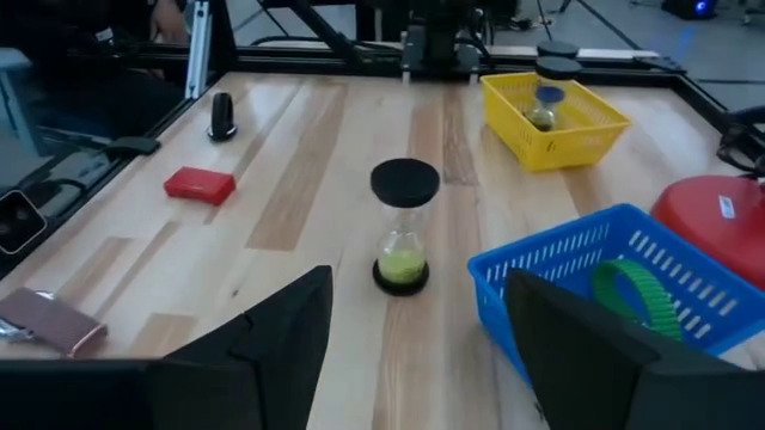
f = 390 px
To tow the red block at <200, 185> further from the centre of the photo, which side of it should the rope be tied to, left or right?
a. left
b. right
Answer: a.
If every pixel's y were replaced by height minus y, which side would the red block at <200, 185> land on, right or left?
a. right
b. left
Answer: b.
